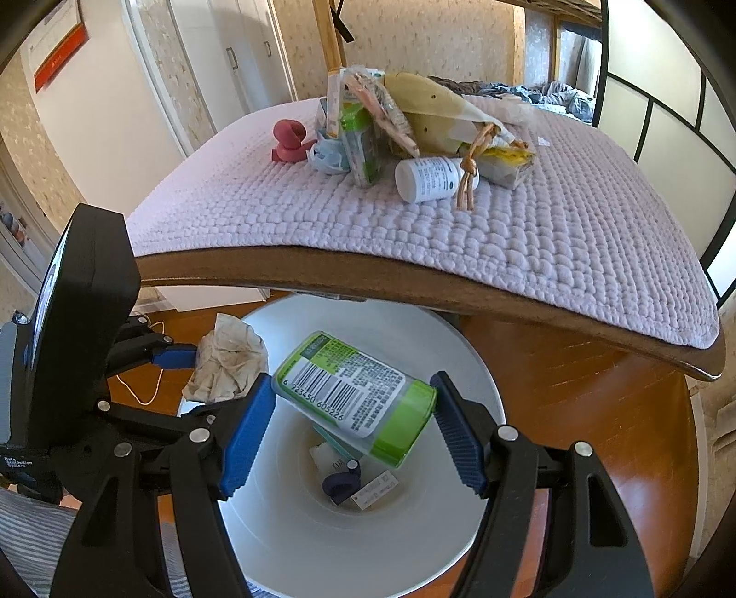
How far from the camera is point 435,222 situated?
17.8cm

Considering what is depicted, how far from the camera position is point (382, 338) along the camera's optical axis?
24.5 cm

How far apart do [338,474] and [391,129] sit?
405 millimetres

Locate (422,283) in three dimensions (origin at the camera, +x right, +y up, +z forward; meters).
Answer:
(0.039, 0.016, 0.160)

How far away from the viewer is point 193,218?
239 millimetres

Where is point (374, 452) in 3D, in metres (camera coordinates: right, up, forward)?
(0.007, -0.050, 0.093)

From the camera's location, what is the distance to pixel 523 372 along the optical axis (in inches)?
32.72

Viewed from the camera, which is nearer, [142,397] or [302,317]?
[302,317]

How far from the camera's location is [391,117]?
15.2 cm

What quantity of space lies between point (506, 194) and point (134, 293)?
233 mm

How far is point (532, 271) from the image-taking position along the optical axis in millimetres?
146

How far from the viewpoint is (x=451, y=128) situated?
0.492 feet

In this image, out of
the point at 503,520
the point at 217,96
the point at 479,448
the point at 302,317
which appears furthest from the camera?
the point at 217,96

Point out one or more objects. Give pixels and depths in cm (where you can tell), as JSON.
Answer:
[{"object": "pink rubber toy", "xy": [290, 140], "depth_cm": 23.3}, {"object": "white round bin", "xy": [459, 519]}, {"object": "plastic gum bottle", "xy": [353, 390], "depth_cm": 10.3}, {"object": "pale quilted knobbly mat", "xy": [529, 239], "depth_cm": 16.0}, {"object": "small printed card", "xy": [375, 492], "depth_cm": 34.9}, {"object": "wooden floor", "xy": [598, 415]}]

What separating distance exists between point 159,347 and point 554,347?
111.4cm

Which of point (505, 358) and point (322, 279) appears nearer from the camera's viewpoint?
point (322, 279)

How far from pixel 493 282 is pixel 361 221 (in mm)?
95

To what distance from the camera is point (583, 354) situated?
0.812m
